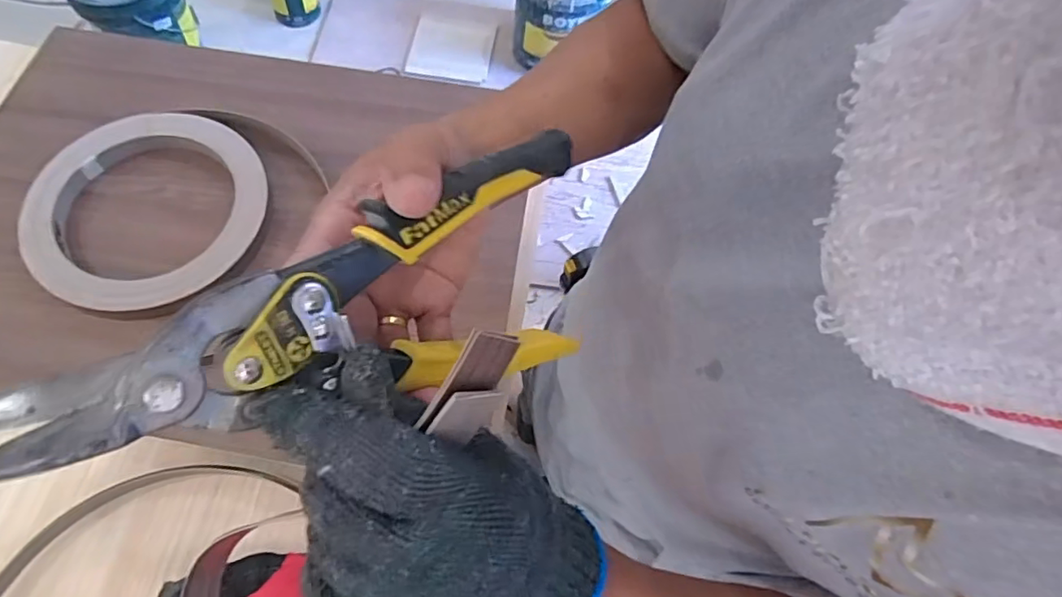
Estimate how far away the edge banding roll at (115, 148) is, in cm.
57.9
